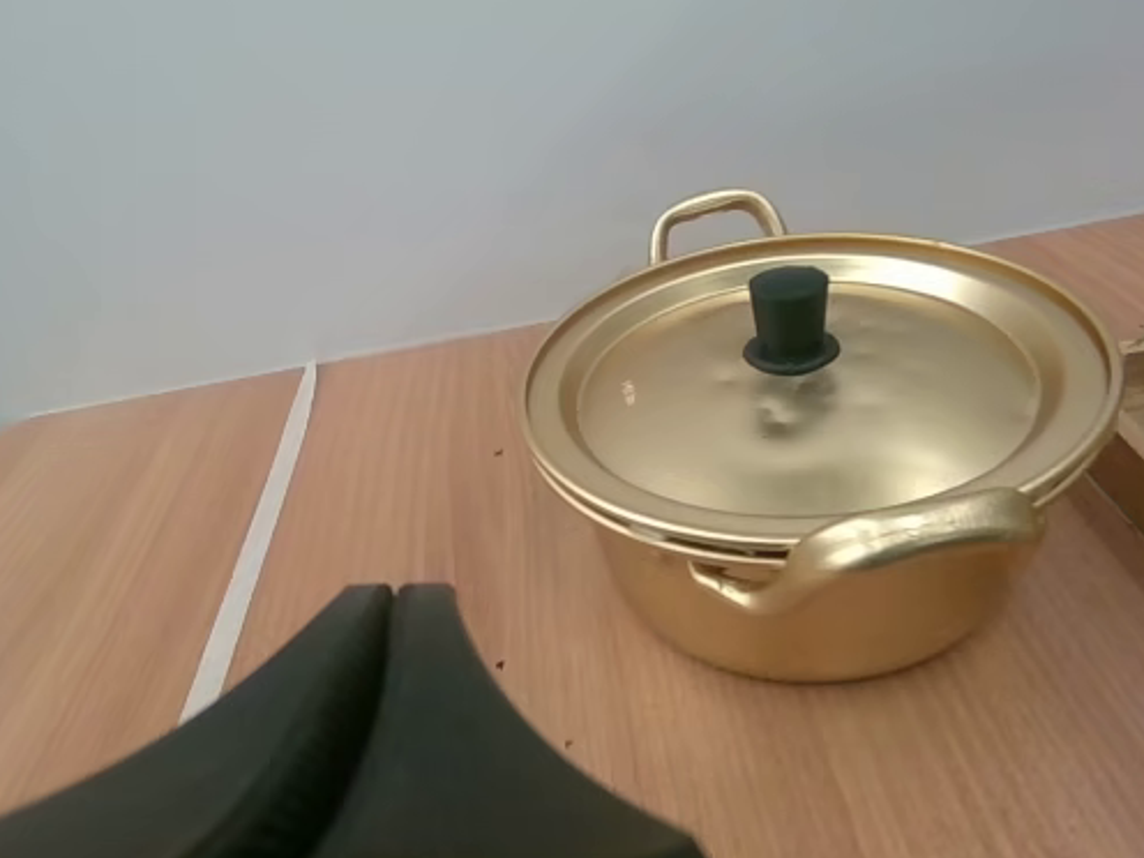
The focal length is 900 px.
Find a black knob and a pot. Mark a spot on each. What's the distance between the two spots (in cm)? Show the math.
Black knob: pixel (789, 319), depth: about 25.7 cm
Pot: pixel (815, 478), depth: about 23.3 cm
Gap in the image plane: about 4.4 cm
Depth gap = 25.7 - 23.3 = 2.4 cm
Straight-line distance = sqrt(gap in the image plane^2 + depth gap^2) = sqrt(4.4^2 + 2.4^2) = 5.0 cm
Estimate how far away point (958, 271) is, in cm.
29.9
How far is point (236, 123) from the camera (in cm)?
43.5
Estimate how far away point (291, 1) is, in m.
0.404
